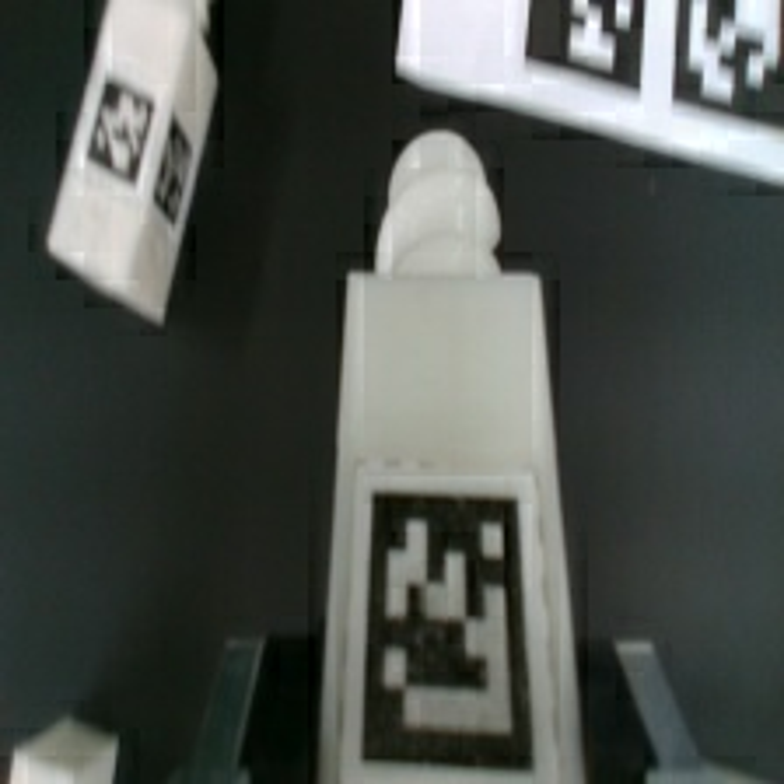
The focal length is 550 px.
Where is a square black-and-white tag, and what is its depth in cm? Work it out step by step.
Location: (124, 120)
Endpoints: (94, 123), (145, 136)
Apparent span = √((145 - 94)² + (136 - 123)²) = 53 px
Actual span ≈ 1.8 cm
Distance from the camera = focal length · actual span / apparent span = 550 · 1.8 / 53 = 18.7 cm
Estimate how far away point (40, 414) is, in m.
0.22
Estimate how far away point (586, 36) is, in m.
0.23
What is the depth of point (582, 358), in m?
0.22
